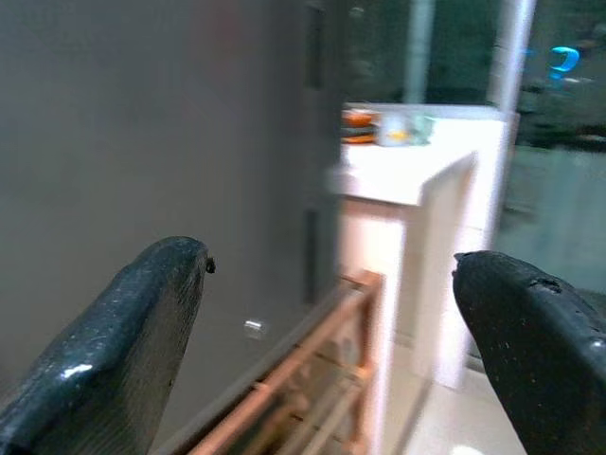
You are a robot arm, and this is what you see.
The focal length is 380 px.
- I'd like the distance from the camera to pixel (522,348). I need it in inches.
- about 2.9 inches
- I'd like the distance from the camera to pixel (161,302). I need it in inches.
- about 2.7 inches
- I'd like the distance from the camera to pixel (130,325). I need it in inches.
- about 2.4 inches
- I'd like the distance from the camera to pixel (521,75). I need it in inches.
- about 37.4 inches
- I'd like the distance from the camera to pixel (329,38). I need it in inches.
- about 15.2 inches
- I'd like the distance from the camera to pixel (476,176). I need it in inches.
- about 38.9 inches
